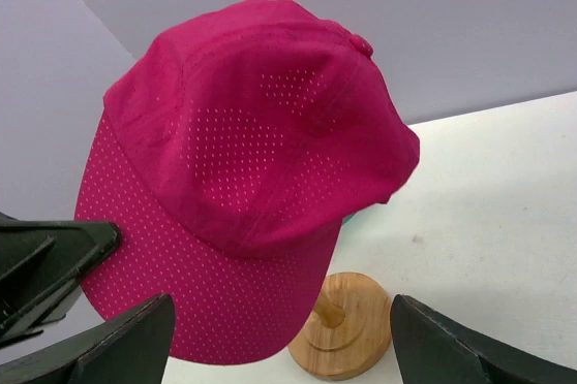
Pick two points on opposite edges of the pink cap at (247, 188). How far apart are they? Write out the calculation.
Physical size ≈ 17.3 cm
Opposite edges: (109, 89), (332, 249)
Apparent size = √((332 - 109)² + (249 - 89)²) = 274 px
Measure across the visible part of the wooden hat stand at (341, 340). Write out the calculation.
Physical size ≈ 14.7 cm
Opposite edges: (321, 378), (374, 281)
Apparent size = √((374 - 321)² + (378 - 281)²) = 111 px
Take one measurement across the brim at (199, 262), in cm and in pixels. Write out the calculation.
Physical size ≈ 16.1 cm
Opposite edges: (77, 207), (309, 313)
Apparent size = √((309 - 77)² + (313 - 207)²) = 255 px
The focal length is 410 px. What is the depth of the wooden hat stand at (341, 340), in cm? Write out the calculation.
Distance = focal length × physical size / apparent size = 410 × 14.7 / 111 = 54.3 cm
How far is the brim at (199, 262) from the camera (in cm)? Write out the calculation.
Distance = focal length × physical size / apparent size = 410 × 16.1 / 255 = 25.9 cm
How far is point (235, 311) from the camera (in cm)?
23.5
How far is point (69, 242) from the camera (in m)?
0.22
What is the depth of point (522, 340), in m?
0.44
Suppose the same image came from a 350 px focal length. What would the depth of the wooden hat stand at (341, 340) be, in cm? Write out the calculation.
Distance = focal length × physical size / apparent size = 350 × 14.7 / 111 = 46.4 cm
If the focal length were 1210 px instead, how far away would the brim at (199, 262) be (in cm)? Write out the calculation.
Distance = focal length × physical size / apparent size = 1210 × 16.1 / 255 = 76.4 cm
